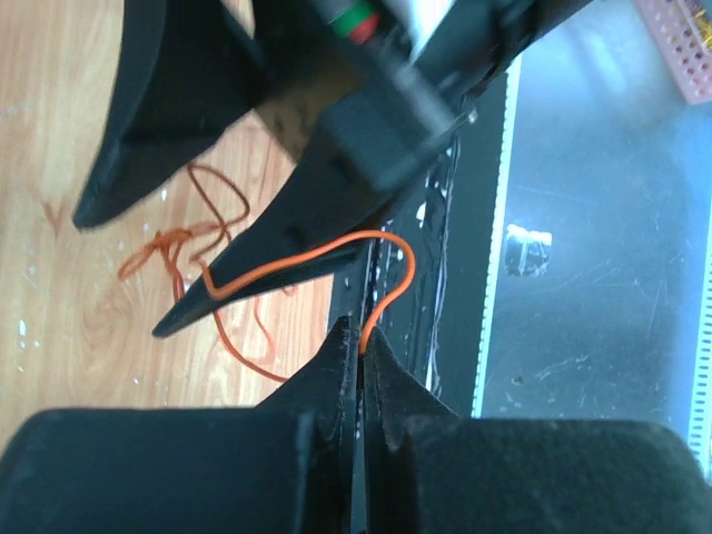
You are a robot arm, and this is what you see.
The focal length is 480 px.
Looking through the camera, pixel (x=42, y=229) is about 12.4 in away.
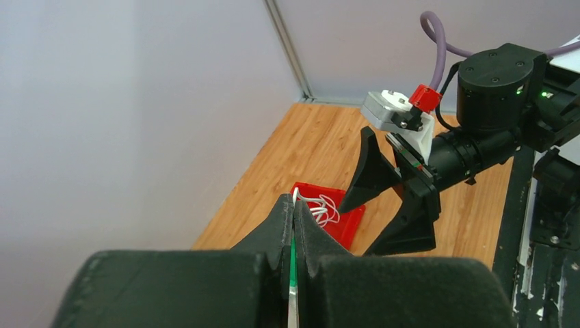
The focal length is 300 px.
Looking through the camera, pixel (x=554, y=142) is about 11.7 in away.
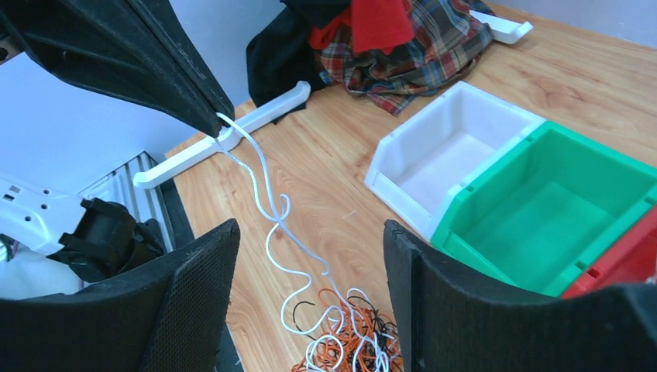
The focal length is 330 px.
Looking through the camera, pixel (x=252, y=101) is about 27.6 in away.
